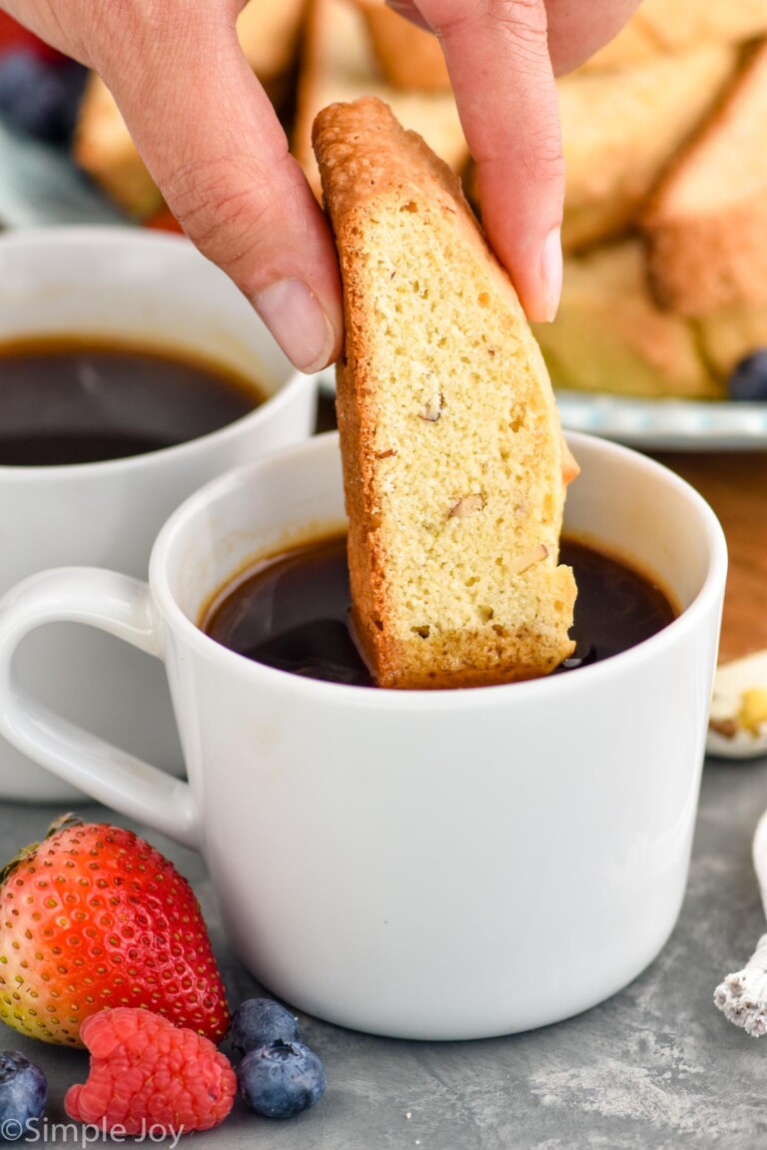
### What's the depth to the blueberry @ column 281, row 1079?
31.5 cm

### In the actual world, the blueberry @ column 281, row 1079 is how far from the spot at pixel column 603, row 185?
23.6 cm

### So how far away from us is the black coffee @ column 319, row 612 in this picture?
36.0 cm

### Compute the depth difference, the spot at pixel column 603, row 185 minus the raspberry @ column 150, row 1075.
17.2 cm

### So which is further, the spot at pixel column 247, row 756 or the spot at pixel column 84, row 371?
the spot at pixel column 84, row 371

